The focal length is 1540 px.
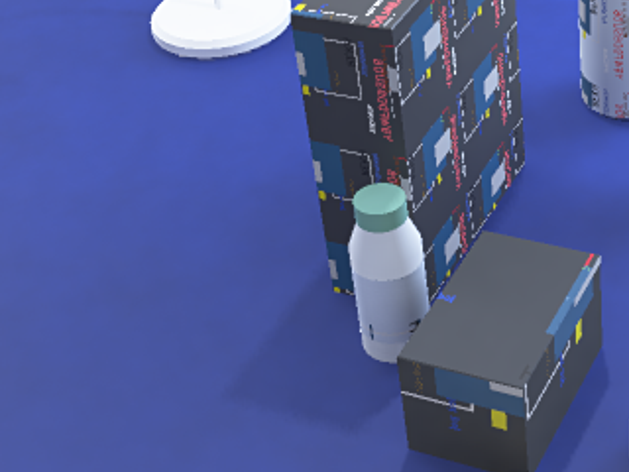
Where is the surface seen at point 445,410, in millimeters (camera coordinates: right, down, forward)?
(70, 93, 822)

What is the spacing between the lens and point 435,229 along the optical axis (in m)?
0.936

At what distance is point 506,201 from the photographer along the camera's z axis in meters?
1.027

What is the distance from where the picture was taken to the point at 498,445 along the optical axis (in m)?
0.818

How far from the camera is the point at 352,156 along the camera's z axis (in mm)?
896

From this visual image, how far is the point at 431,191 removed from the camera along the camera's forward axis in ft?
3.014

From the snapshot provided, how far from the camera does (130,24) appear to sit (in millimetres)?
1289

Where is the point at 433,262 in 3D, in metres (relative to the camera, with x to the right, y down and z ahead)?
(0.073, 0.016, 0.944)

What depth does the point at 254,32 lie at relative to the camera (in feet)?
4.000

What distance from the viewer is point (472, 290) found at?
2.788ft

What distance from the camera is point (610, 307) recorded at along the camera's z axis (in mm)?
928

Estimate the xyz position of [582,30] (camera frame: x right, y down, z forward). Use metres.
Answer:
(0.188, -0.144, 1.066)
